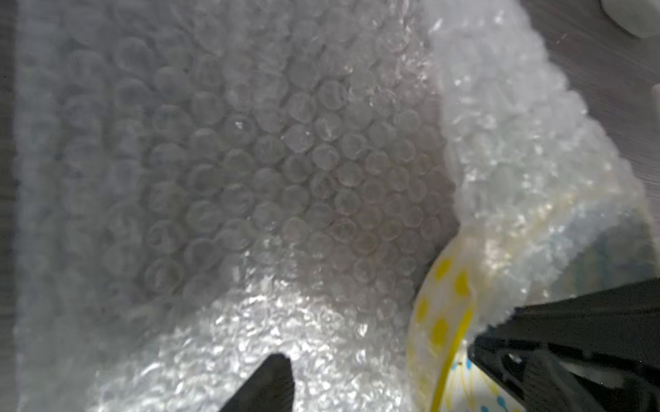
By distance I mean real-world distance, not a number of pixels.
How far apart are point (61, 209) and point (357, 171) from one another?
0.280 feet

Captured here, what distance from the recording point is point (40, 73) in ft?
0.343

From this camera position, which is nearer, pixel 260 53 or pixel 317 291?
pixel 260 53

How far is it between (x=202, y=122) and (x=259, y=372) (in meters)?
0.069

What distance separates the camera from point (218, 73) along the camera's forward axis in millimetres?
116

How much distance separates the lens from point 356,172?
0.449 ft

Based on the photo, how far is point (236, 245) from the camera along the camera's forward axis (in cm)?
12.7

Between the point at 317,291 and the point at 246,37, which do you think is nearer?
the point at 246,37

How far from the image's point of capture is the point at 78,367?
0.119 metres

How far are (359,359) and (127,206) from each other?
0.096 meters

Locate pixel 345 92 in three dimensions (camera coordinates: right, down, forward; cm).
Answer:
(0.6, -3.9, 12.9)

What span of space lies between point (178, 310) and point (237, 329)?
1.9 centimetres

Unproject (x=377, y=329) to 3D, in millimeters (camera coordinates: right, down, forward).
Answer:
(21, 47, 150)

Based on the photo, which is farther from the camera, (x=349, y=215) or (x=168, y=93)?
(x=349, y=215)

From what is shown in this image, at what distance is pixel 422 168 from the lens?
5.74 inches

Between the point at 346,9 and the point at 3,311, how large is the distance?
125 millimetres

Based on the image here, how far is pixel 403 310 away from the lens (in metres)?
0.154

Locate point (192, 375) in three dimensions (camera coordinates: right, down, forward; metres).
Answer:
(-0.042, 0.049, 0.130)

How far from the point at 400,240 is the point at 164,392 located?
9.0cm

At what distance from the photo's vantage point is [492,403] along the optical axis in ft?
0.500

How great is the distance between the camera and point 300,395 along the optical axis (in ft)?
0.472
